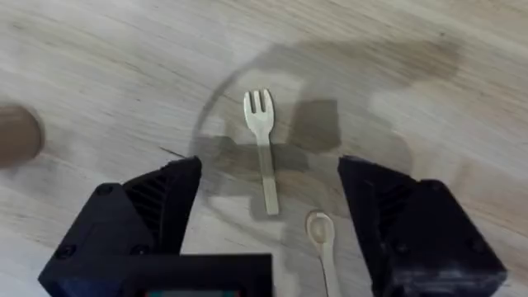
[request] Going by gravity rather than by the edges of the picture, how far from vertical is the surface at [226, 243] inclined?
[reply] 90°
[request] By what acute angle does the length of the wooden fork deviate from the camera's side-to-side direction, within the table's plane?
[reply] 81°
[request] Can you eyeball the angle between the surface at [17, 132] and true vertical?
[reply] 3°
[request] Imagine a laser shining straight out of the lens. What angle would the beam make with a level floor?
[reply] 79°
